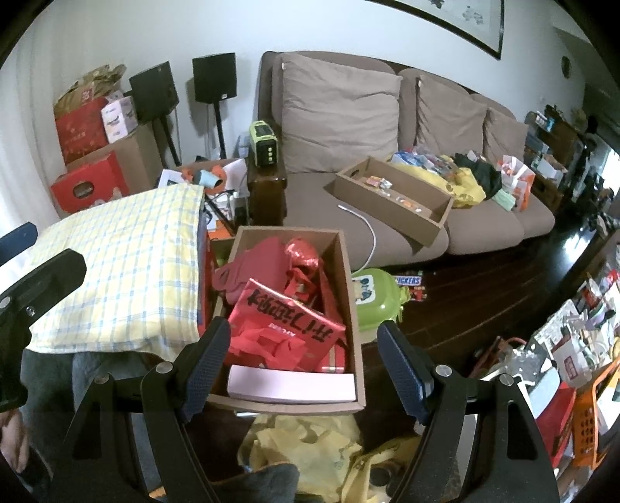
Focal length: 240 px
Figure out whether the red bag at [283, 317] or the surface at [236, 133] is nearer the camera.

red bag at [283, 317]

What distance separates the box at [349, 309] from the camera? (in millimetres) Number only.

402

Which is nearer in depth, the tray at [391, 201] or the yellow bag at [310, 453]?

yellow bag

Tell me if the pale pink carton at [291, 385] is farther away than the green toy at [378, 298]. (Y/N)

N

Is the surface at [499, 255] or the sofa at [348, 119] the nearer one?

sofa at [348, 119]

